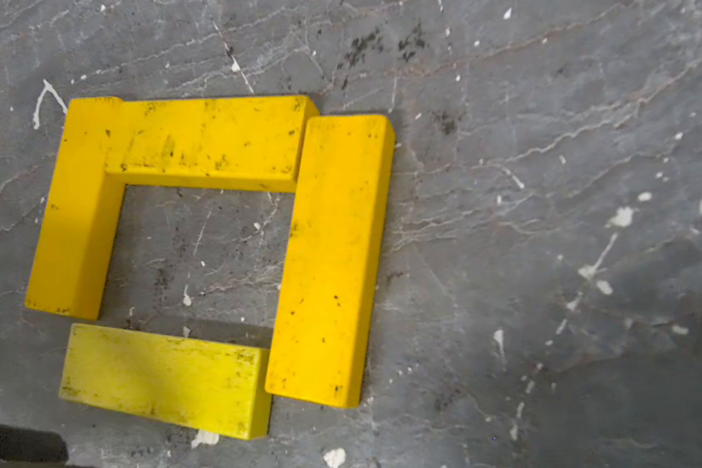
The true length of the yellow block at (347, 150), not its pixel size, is 9 cm.
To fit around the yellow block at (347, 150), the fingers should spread 3 cm.
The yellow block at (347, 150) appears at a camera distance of 16 cm.
